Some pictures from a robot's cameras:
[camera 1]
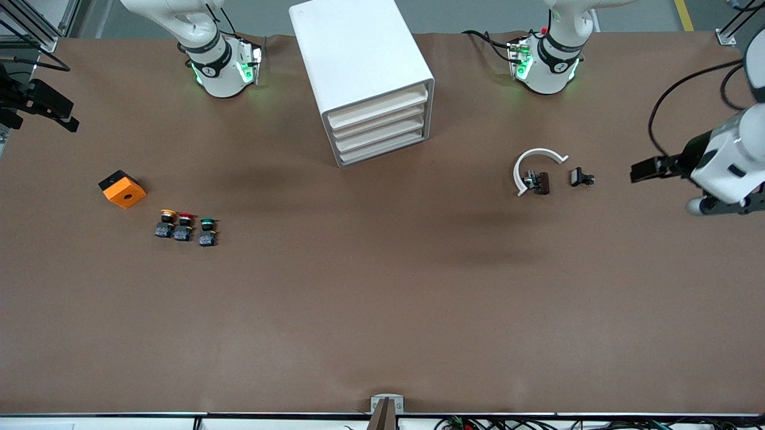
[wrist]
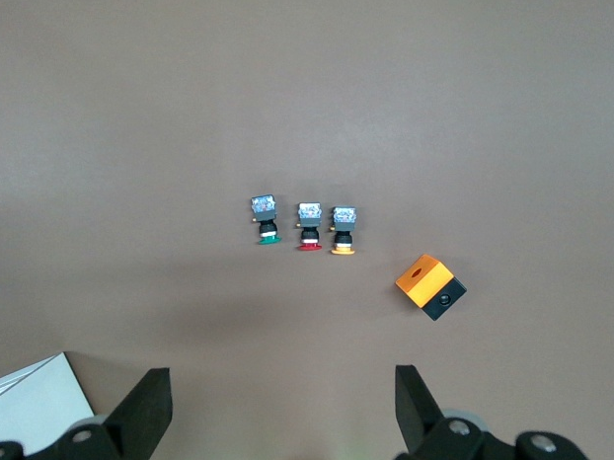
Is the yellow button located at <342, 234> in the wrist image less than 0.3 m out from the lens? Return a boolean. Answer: false
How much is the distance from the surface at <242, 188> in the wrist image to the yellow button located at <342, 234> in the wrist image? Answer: 0.182 m
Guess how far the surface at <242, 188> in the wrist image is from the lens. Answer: 0.635 m
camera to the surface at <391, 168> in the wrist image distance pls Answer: 0.636 m
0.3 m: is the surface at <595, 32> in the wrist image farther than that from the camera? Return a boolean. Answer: true
